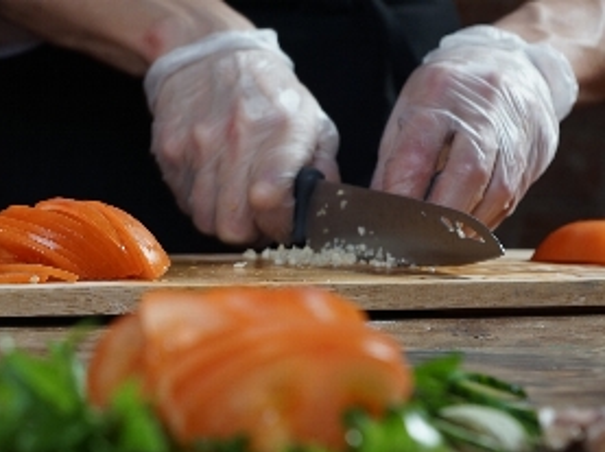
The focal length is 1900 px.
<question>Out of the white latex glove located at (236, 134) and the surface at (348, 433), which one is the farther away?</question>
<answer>The white latex glove located at (236, 134)</answer>
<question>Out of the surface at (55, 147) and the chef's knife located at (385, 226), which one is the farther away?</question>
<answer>The surface at (55, 147)</answer>
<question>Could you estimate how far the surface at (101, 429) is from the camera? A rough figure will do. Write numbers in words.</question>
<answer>Fifty-nine centimetres</answer>
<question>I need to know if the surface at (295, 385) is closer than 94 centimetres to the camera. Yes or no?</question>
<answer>Yes</answer>
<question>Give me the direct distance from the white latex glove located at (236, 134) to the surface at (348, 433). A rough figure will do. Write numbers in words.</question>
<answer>Fifty-one centimetres</answer>
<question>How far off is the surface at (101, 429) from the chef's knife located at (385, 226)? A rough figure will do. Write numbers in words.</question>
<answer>Forty-five centimetres</answer>
